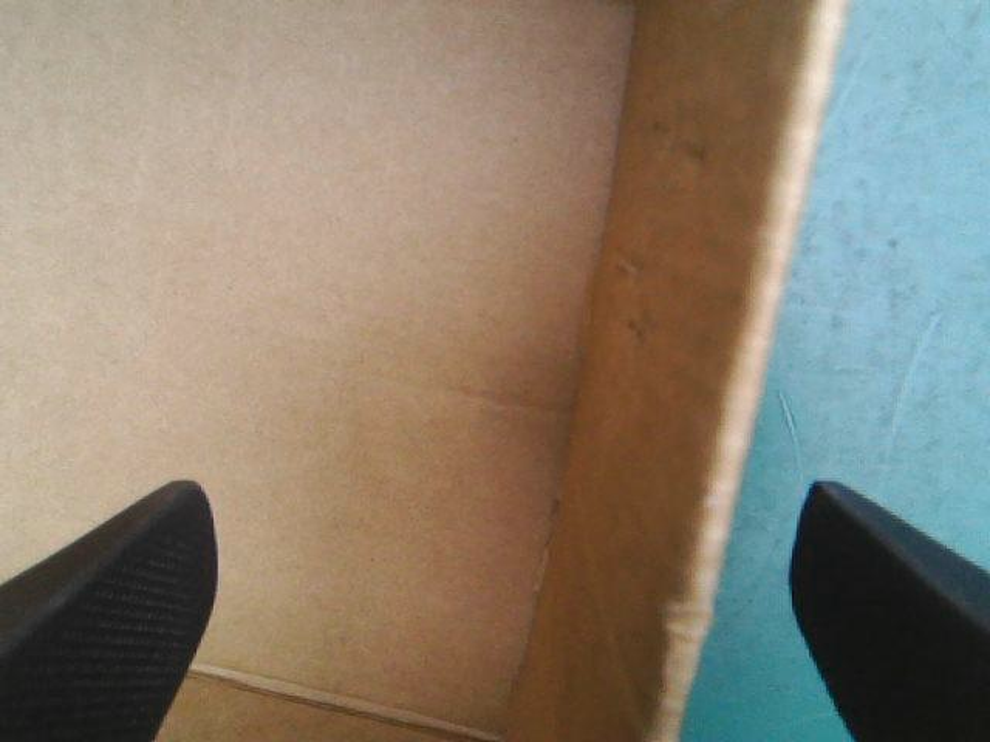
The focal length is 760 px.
<question>Is the box at <413, 274> beyond where the jaws end up after a 1 inch advance along their pointing direction?</question>
<answer>Yes.</answer>
<question>If the end effector should aim straight at the box at <413, 274>, what in-plane move is needed? Roughly is fine.</question>
<answer>Move 1 inch to the left and 1 inch up.</answer>
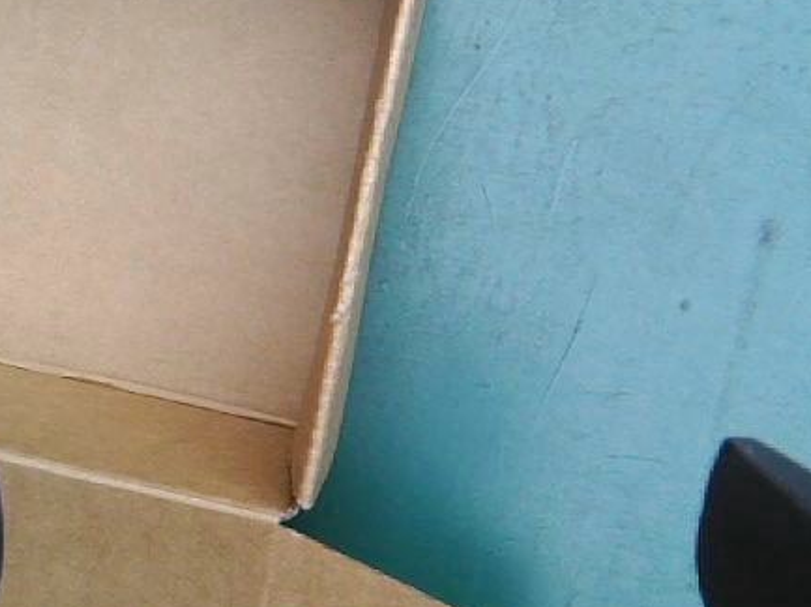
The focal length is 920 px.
<question>Is the box at <66, 145> beyond where the jaws end up after a 4.5 inches advance along their pointing direction?</question>
<answer>Yes.</answer>
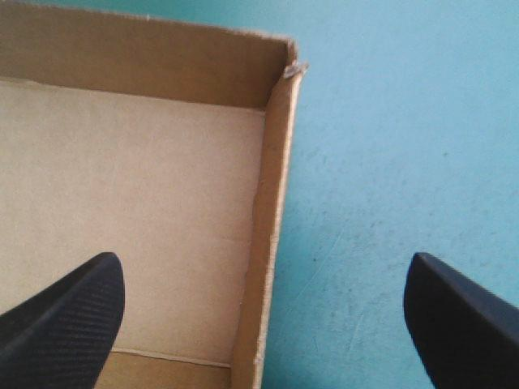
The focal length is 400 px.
<question>Is the box at <147, 127> beyond where the jaws end up after a 20 inches advance along their pointing direction?</question>
<answer>No.</answer>
